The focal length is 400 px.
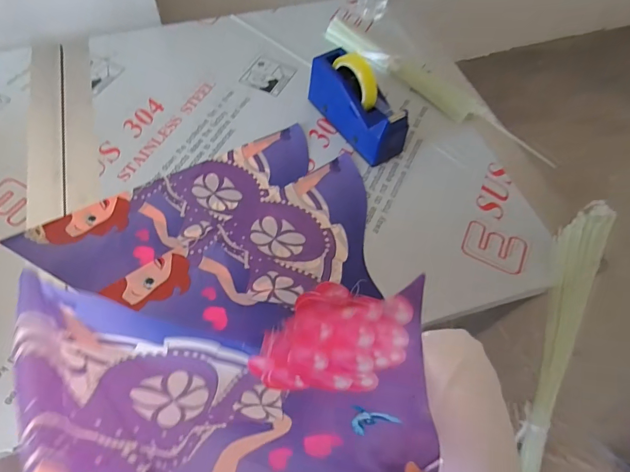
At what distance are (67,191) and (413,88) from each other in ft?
2.24

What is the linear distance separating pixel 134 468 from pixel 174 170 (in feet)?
1.70

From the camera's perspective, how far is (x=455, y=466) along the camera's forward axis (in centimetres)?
43.1

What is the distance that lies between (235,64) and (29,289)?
61.5cm

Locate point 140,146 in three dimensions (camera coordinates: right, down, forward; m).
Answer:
(-0.317, -0.162, 0.706)

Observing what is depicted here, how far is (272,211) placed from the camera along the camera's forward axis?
2.139 feet

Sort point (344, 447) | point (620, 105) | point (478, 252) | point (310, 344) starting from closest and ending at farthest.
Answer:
point (344, 447), point (310, 344), point (478, 252), point (620, 105)

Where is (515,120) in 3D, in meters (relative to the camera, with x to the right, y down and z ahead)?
(0.658, -0.382, 1.367)

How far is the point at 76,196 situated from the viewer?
2.095ft

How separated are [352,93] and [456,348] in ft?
1.44

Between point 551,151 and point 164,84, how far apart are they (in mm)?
1231

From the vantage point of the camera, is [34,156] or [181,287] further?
[34,156]

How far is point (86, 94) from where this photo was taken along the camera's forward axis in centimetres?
76.1

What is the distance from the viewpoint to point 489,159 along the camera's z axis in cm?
75.0

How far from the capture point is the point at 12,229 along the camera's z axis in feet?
1.98

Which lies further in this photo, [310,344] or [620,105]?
[620,105]

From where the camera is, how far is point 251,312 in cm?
56.5

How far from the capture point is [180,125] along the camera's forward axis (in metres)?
0.74

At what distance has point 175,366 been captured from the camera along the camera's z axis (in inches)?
16.71

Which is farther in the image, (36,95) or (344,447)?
(36,95)

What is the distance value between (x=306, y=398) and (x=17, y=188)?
59.6 centimetres

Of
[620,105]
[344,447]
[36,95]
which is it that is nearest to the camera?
[344,447]

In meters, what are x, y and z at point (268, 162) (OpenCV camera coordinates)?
(-0.084, -0.131, 0.703)
